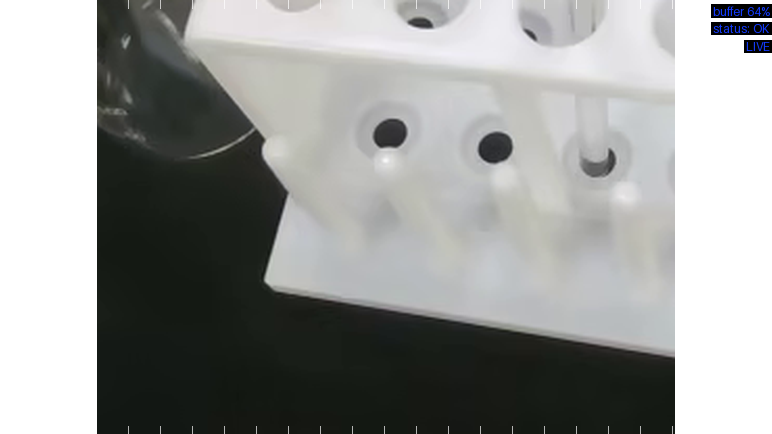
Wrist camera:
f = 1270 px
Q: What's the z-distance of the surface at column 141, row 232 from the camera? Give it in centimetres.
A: 36.6 cm
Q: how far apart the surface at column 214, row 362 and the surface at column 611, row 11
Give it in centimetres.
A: 15.2 cm
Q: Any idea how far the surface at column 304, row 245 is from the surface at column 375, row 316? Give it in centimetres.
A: 2.8 cm
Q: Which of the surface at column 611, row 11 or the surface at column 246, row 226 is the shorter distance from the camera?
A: the surface at column 611, row 11
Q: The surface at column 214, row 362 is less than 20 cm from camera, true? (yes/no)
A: no
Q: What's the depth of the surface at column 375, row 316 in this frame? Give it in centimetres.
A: 34.1 cm
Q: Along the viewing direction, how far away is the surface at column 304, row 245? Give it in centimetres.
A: 34.8 cm
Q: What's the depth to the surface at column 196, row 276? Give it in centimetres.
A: 35.7 cm
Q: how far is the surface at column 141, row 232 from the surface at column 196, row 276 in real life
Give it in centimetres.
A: 2.2 cm
